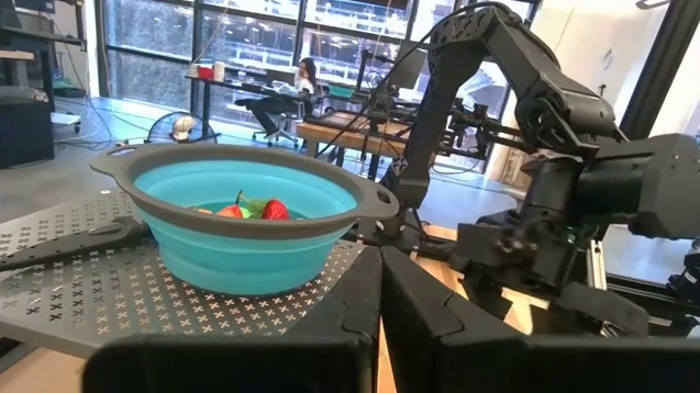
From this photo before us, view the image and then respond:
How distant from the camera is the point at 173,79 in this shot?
4.377 metres

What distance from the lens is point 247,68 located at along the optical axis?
13.321 ft

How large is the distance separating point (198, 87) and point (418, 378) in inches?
179.15

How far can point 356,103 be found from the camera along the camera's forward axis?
2403mm

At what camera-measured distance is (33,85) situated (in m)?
3.128

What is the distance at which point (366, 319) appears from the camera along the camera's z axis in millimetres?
62

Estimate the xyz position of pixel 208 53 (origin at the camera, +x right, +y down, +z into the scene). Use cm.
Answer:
(-171.9, -173.9, 431.5)

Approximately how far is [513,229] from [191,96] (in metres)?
4.477

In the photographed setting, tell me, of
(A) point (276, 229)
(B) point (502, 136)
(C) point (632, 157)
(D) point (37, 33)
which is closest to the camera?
(A) point (276, 229)

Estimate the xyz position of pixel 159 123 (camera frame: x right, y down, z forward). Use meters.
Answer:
(-1.560, -0.599, 2.915)

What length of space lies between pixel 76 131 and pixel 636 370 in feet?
14.154

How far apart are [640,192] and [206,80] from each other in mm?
3918

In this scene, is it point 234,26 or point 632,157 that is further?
point 234,26

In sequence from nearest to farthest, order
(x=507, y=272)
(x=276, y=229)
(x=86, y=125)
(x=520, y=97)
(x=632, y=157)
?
(x=276, y=229) → (x=632, y=157) → (x=507, y=272) → (x=520, y=97) → (x=86, y=125)

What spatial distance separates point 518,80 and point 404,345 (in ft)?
1.239

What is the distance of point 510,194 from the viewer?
3.972 metres

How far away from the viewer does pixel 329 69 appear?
4154mm

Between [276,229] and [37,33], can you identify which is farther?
[37,33]

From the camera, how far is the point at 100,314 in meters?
0.227

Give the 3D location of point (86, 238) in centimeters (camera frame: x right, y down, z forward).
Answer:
(-22.1, 3.5, 29.5)

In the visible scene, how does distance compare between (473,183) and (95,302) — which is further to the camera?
(473,183)

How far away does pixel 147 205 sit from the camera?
219 mm

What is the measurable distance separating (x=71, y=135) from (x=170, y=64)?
152.5 centimetres
